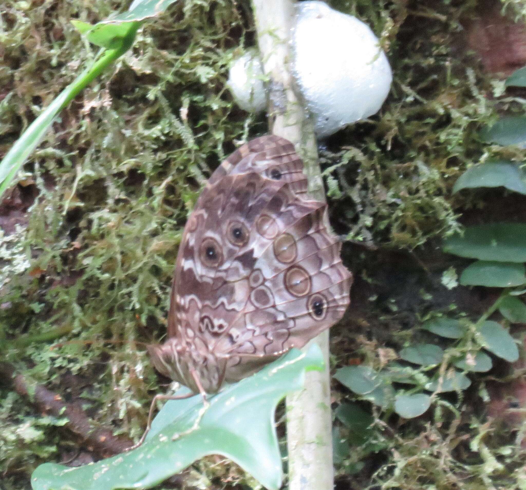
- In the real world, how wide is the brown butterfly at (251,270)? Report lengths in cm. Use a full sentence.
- The physical width of the brown butterfly at (251,270) comes out to 2.9 cm.
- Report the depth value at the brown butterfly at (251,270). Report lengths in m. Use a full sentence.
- From the lens, the brown butterfly at (251,270) is about 0.112 m away.
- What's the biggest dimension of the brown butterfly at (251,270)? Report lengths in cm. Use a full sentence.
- At its longest, the brown butterfly at (251,270) measures roughly 4.3 cm.
